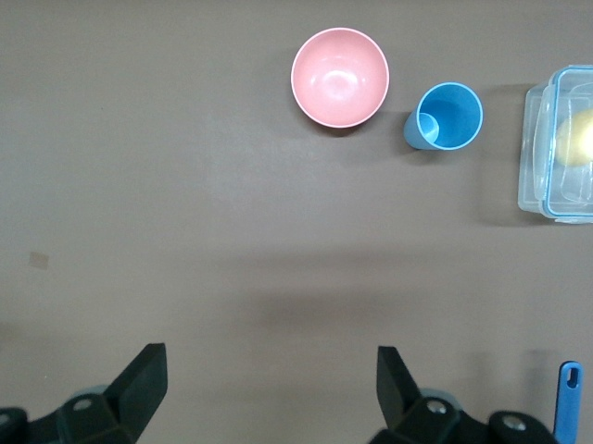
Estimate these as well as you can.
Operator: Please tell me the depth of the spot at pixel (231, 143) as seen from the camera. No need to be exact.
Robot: The spot at pixel (231, 143) lies at roughly 55 cm from the camera.
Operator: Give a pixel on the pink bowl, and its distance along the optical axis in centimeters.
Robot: (339, 77), 53 cm
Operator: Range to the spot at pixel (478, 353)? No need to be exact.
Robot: From the viewpoint of this photo, the spot at pixel (478, 353) is 58 cm away.
